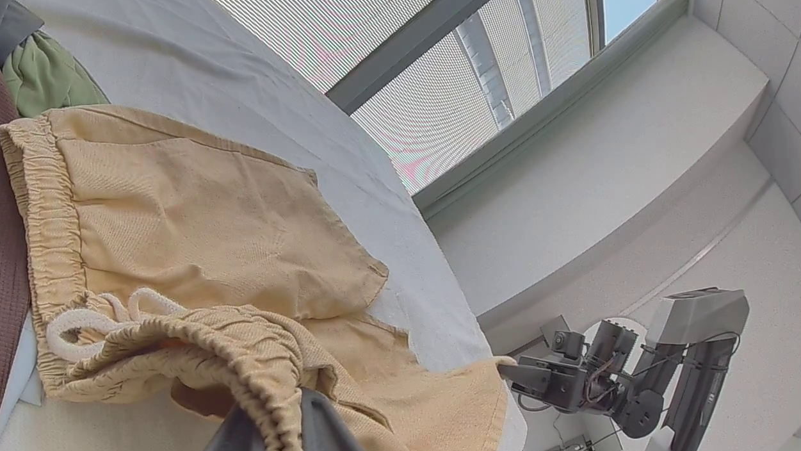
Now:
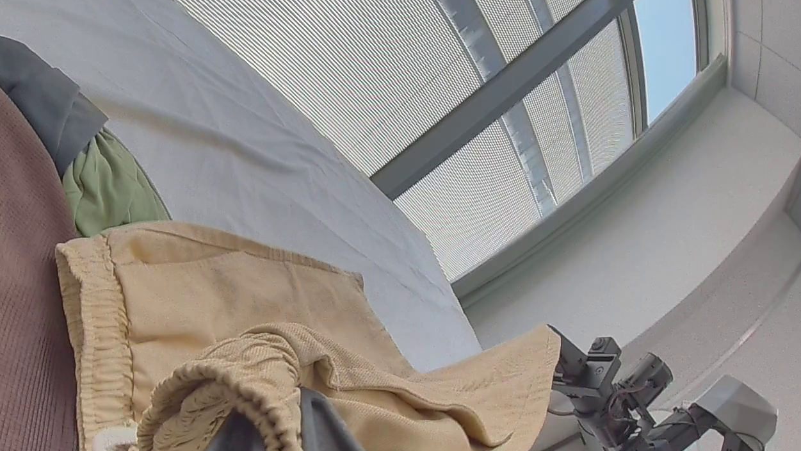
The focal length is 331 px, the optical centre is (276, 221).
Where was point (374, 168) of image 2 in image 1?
[328, 85]
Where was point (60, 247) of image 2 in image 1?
[3, 126]
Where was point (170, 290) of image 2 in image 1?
[113, 162]
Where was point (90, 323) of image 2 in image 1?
[34, 184]
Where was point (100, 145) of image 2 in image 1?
[37, 41]
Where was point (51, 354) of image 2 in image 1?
out of view
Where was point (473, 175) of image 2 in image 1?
[428, 87]
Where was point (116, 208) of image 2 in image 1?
[55, 93]
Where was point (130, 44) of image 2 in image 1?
out of view
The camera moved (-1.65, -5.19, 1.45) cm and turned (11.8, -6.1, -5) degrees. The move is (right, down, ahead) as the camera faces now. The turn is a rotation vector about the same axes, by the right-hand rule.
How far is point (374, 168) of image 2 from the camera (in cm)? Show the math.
Same point in image 1: (328, 85)
Lens distortion: small
Corrected for the turn = (328, 85) rotated by (-11.8, 6.1, 5) degrees = (369, 163)
Disparity in x = 369 - 374 = -5 px, too small to triangulate
Depth by eye: about 156.2 cm
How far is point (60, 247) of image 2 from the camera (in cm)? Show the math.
Same point in image 1: (3, 126)
Lens distortion: too large to triangulate
Depth by eye: about 17.8 cm
